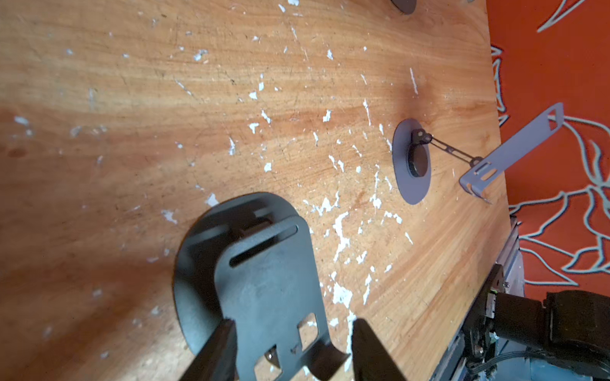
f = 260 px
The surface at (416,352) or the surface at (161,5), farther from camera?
The surface at (416,352).
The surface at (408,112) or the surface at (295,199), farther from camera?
The surface at (408,112).
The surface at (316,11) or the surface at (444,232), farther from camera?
The surface at (444,232).
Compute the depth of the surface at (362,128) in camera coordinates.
About 0.218m.
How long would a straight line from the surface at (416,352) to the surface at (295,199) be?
About 0.215m.
